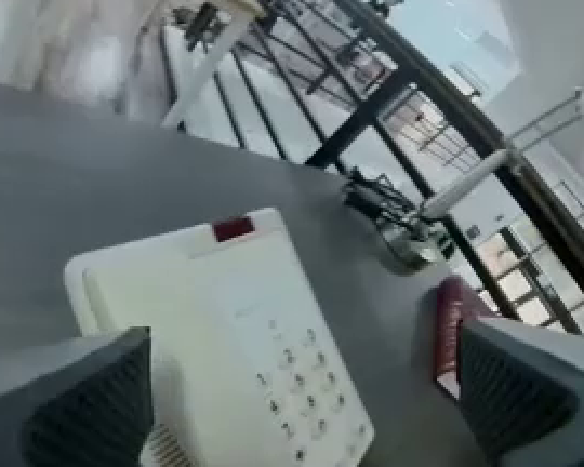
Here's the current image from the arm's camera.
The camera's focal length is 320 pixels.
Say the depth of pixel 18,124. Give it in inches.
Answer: 8.7
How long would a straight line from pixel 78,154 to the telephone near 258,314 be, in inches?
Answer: 8.2
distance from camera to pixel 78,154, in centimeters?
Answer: 25.4
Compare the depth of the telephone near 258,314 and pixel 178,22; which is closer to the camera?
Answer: telephone near 258,314
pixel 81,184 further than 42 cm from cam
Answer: no
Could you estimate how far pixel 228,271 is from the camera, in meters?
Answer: 0.205
